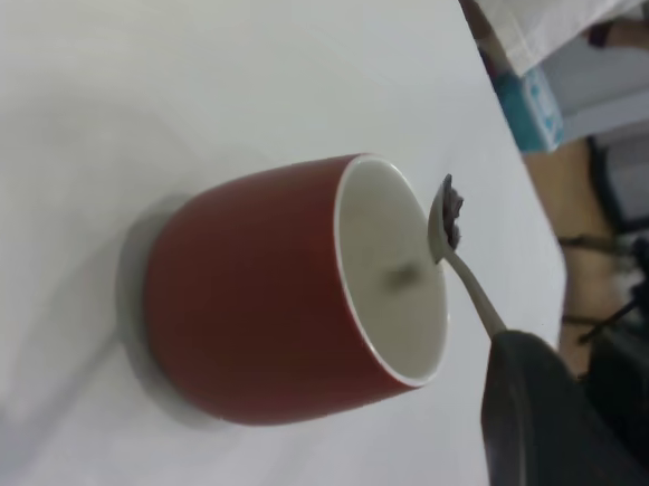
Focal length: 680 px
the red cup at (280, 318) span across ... 0.11m
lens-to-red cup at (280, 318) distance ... 0.21m
